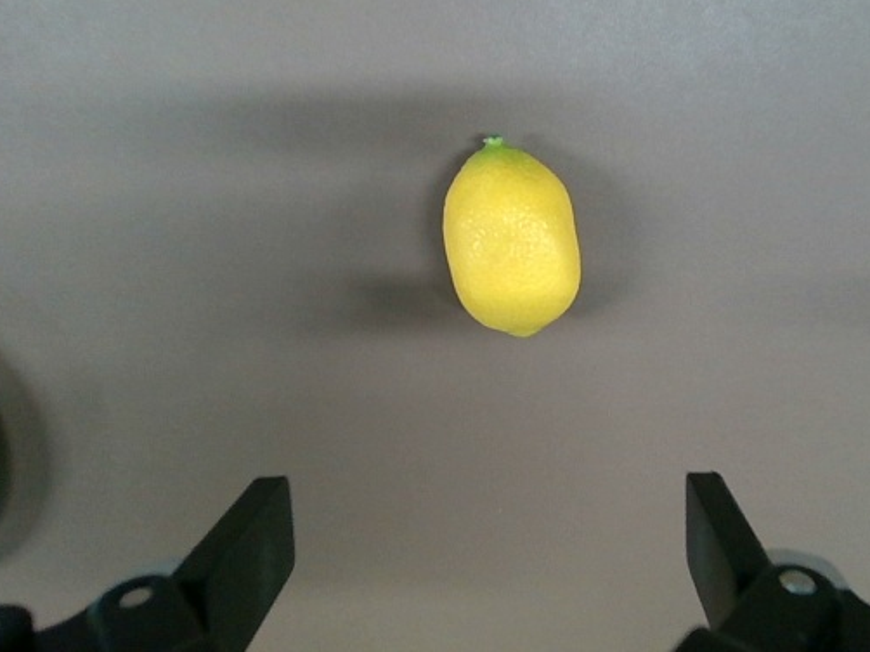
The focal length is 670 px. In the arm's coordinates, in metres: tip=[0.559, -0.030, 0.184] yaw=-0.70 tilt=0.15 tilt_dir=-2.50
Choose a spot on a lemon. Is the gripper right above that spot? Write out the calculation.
Lemon: at (512, 240)
Where the gripper would land: (515, 300)
Error right in the image: about -0.001 m
Error up in the image: about 0.027 m
Image right, in the arm's axes = (cos(yaw), sin(yaw)) = (cos(-0.70), sin(-0.70)) = (0.765, -0.644)
Image up, in the arm's axes = (-sin(yaw), cos(yaw)) = (0.644, 0.765)
Move = error right * image right + error up * image up = -0.001 * (0.765, -0.644) + 0.027 * (0.644, 0.765) = (0.017, 0.021) m
Goal = tip + move = (0.559, -0.030) + (0.017, 0.021) = (0.576, -0.009) m
Distance to move = sqrt(0.017^2 + 0.021^2) = 0.027 m
Lined up (within 0.02 m)? 0.027 >= 0.02, so no
